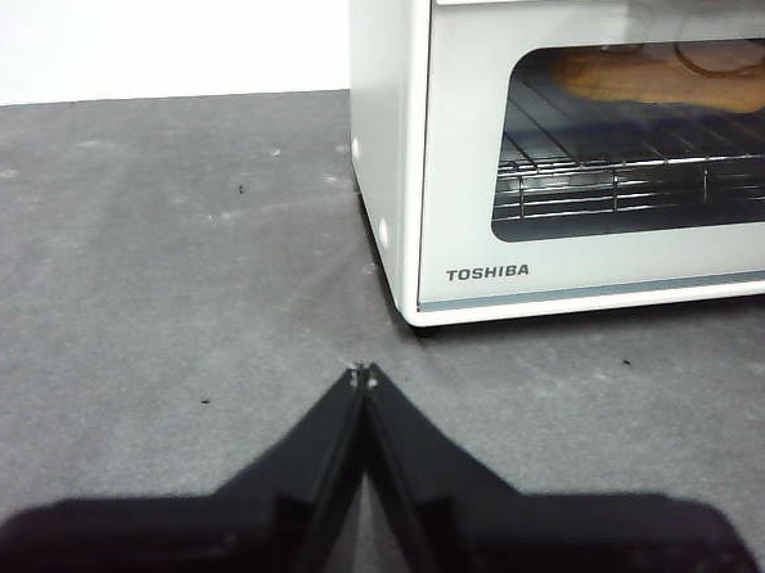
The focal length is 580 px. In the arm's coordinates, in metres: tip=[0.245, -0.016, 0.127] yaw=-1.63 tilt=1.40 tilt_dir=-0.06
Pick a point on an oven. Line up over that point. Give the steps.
Oven: at (457, 149)
Going straight down, the gripper lands: below the image
Error right in the image ≈ 0.038 m
Error up in the image ≈ 0.137 m
Image right, in the arm's axes = (cos(yaw), sin(yaw)) = (cos(-1.63), sin(-1.63)) = (-0.059, -0.998)
Image up, in the arm's axes = (-sin(yaw), cos(yaw)) = (0.998, -0.059)
Move = error right × image right + error up × image up = 0.038 × (-0.059, -0.998) + 0.137 × (0.998, -0.059) = (0.134, -0.046) m
New position = tip + move = (0.245, -0.016) + (0.134, -0.046) = (0.379, -0.062) m
Length of the move = √(0.134² + (-0.046)²) = 0.142 m
Lined up before the move (within 0.02 m)? 0.142 ≥ 0.02, so no
